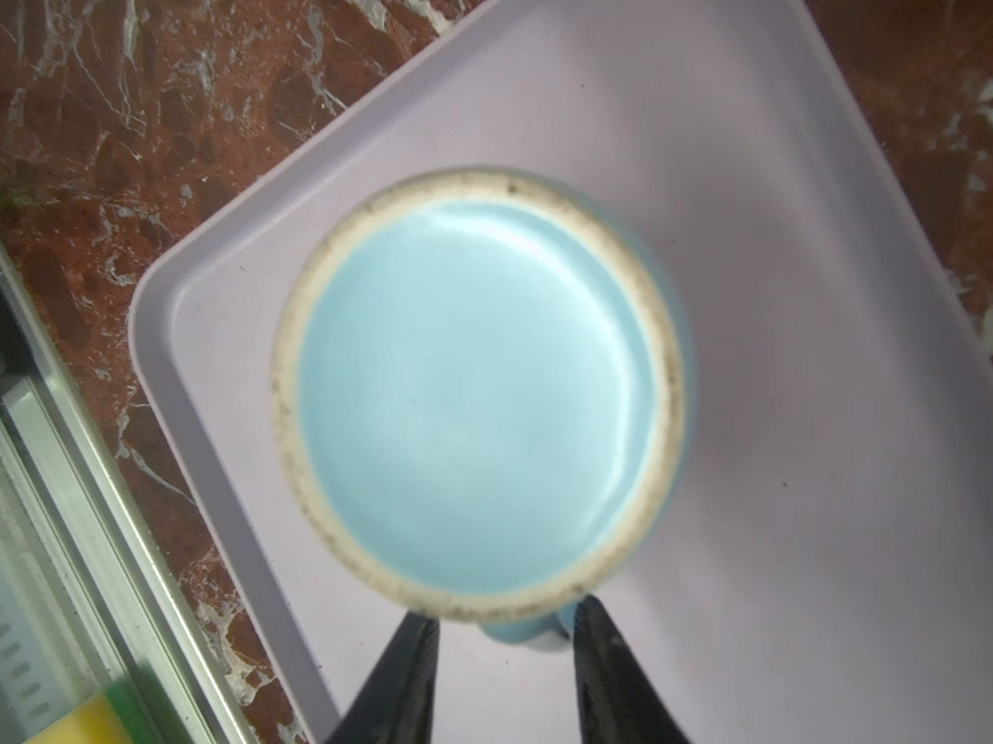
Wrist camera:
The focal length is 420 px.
Operator: How far is the light blue mug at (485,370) from the fingertips, broken down into sideways, up-down and forward-back, in inches?
Robot: left by 0.1 inches / up by 2.4 inches / back by 0.3 inches
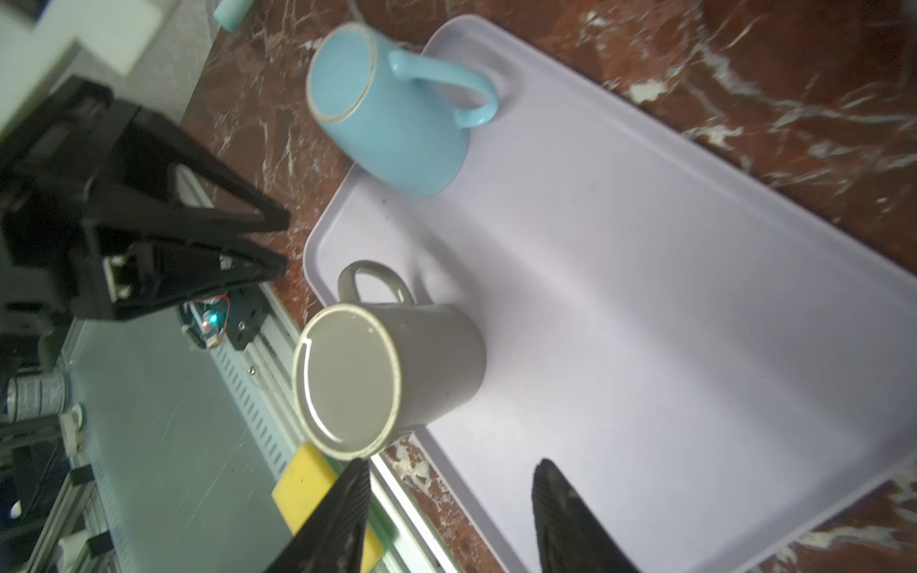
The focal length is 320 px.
Operator: How far is the handle at (412,66) from the fingertips, broken down into sideways, up-down and forward-back, in inches?
Robot: left by 0.7 inches / up by 4.4 inches / forward by 6.6 inches
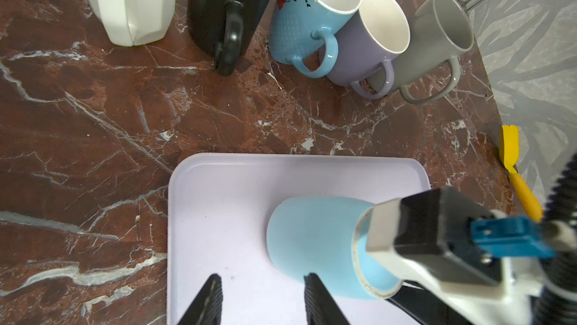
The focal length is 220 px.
Operator: How far is the grey mug at (441,31) from the fingertips, broken down into sideways, up-down and forward-back, in inches?
Robot: right by 8.5 inches / up by 4.0 inches / forward by 9.2 inches
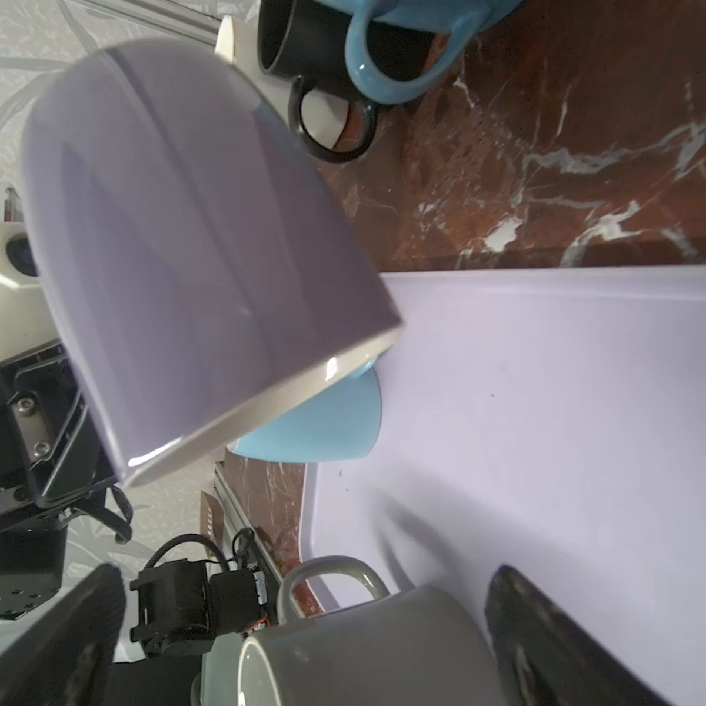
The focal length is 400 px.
Operator: How far is the light-blue mug at (370,82) from the fingertips, broken down into sideways, up-down and forward-back, in inches?
Robot: right by 1.4 inches / up by 4.4 inches / forward by 6.1 inches
